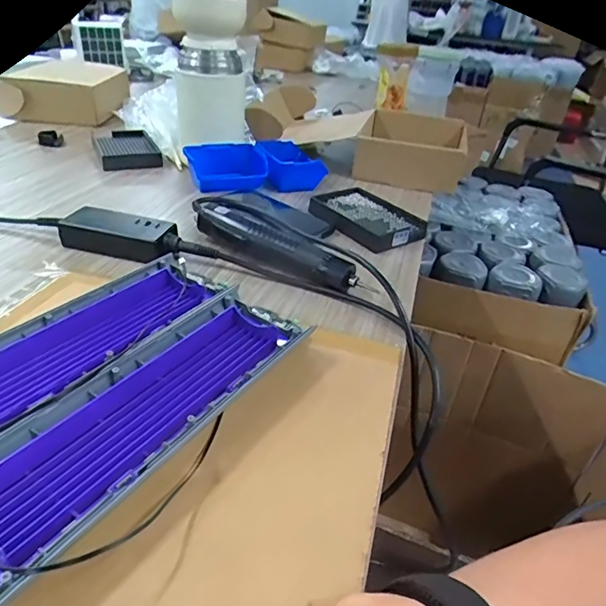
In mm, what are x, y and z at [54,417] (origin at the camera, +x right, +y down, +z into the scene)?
(-152, 70, 298)

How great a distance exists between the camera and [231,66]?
0.748 meters

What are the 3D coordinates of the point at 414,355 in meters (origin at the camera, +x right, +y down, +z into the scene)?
(0.105, 0.050, 0.456)

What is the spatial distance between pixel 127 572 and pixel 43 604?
0.039 metres

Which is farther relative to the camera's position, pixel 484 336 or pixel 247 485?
pixel 484 336

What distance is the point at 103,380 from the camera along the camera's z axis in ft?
1.073

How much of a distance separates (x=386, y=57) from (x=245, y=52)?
38.5 centimetres

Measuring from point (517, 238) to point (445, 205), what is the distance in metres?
0.186

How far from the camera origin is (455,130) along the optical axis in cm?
91.5

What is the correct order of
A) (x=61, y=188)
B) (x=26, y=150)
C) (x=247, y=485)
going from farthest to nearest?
(x=26, y=150) > (x=61, y=188) > (x=247, y=485)

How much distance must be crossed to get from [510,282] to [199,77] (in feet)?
1.969

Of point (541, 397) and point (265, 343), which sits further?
point (541, 397)

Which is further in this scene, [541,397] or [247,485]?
[541,397]

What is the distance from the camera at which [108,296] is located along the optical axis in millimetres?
413

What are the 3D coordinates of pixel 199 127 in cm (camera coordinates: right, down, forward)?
(-16.9, -28.7, 79.3)

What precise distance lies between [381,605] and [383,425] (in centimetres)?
15.9

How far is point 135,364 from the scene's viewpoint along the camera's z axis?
0.346 metres

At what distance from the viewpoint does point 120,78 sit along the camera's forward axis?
1.070 meters

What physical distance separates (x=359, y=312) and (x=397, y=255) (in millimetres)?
139

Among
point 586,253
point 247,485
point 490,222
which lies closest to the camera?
point 247,485

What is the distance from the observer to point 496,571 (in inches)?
9.21

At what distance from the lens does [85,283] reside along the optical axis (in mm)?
473

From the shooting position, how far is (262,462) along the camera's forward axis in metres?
0.317
